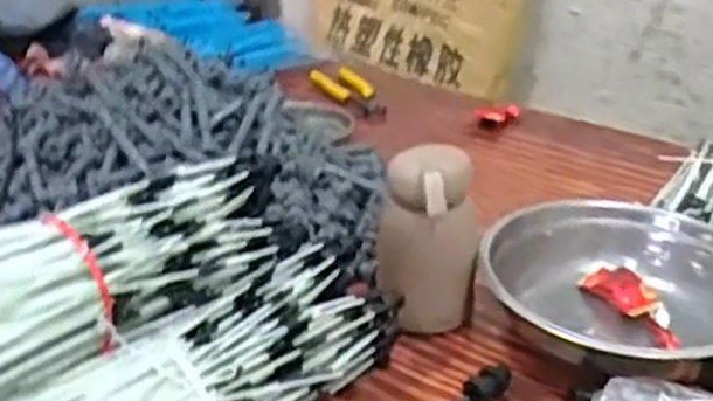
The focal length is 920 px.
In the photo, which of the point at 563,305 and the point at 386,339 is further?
the point at 563,305

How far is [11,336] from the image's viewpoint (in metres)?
0.517

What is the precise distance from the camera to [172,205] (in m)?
0.600

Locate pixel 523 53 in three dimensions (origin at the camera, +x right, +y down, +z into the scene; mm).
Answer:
(392, -347, 2231)

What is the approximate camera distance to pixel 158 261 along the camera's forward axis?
0.587 metres

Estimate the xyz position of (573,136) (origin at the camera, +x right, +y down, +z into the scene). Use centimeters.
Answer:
(27.5, -8.1, 120.0)

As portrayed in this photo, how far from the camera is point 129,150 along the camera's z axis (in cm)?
91.7

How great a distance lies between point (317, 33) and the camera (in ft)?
8.920

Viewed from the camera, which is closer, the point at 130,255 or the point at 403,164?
the point at 130,255

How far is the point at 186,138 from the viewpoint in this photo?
0.931 metres

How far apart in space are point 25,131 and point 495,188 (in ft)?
1.736

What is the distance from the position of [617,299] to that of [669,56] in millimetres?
1419

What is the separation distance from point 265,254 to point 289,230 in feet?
0.076

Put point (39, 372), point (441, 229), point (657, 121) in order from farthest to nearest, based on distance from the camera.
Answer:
point (657, 121) → point (441, 229) → point (39, 372)

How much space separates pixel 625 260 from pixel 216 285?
1.320 feet

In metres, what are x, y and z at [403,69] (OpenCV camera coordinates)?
(0.118, -0.331, 2.362)

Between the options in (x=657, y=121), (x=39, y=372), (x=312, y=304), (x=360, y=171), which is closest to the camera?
(x=39, y=372)

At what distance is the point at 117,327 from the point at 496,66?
5.506ft

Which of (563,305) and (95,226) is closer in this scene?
(95,226)

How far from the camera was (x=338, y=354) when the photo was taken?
2.054 feet

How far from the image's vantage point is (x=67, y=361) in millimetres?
557

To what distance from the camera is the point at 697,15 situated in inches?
79.73

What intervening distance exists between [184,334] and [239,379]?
0.046 metres
